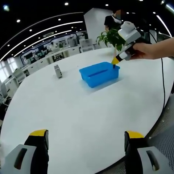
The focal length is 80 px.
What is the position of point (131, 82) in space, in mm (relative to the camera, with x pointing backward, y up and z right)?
(-307, 25, 202)

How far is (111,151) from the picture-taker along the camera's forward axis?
0.122m

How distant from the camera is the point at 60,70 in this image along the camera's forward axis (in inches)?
18.05

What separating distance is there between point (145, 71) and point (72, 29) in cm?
583.4

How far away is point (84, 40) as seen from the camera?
2524 millimetres

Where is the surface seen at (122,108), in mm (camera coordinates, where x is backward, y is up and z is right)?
(-214, -64, 109)

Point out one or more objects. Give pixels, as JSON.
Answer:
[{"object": "blue container", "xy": [99, 73]}]

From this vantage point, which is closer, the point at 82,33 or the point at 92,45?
the point at 92,45

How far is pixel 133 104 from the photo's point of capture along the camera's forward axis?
212 mm

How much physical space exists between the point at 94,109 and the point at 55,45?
5561 millimetres

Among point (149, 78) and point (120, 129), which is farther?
point (149, 78)

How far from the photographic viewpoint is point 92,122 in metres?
0.196

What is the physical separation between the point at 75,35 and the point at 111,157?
236.95 inches

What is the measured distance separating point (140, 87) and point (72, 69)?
0.456 meters

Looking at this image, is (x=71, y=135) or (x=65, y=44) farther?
(x=65, y=44)

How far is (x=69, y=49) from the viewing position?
2403 millimetres

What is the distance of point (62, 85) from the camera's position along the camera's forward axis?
39.0 centimetres

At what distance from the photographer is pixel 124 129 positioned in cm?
15.8
